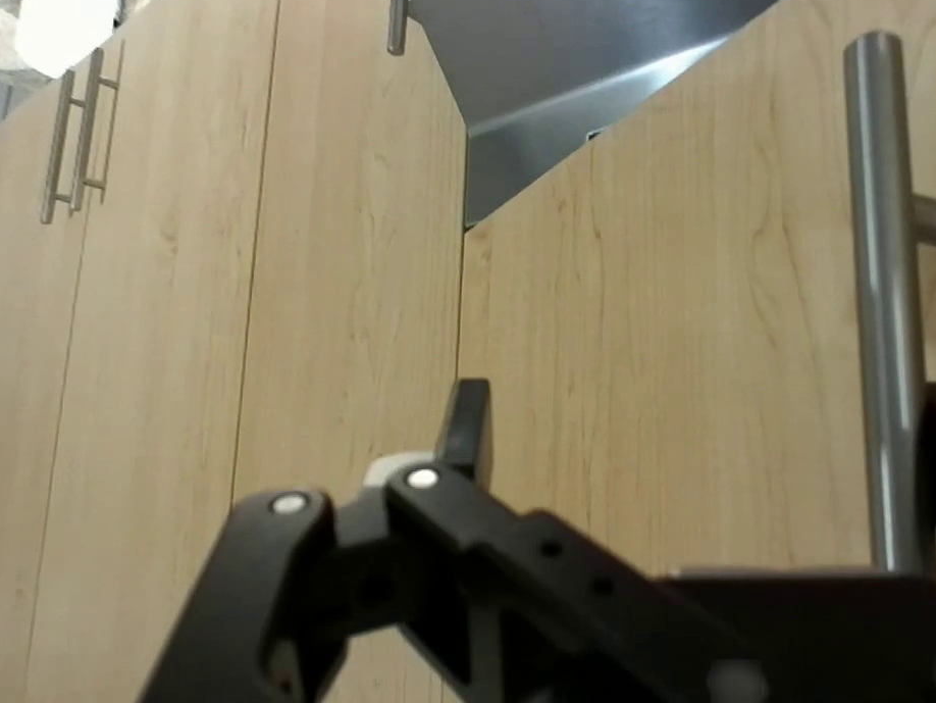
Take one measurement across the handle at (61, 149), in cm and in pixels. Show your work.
True span ≈ 20.6 cm
Endpoints: (52, 221), (73, 70)
Apparent span = √((73 - 52)² + (221 - 70)²) = 152 px
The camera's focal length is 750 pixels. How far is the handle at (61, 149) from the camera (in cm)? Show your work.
Distance = focal length · true span / apparent span = 750 · 20.6 / 152 = 101.6 cm
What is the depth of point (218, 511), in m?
0.610
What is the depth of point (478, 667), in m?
0.099
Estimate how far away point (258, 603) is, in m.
0.088
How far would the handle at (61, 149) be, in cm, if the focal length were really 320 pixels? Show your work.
Distance = focal length · true span / apparent span = 320 · 20.6 / 152 = 43.4 cm
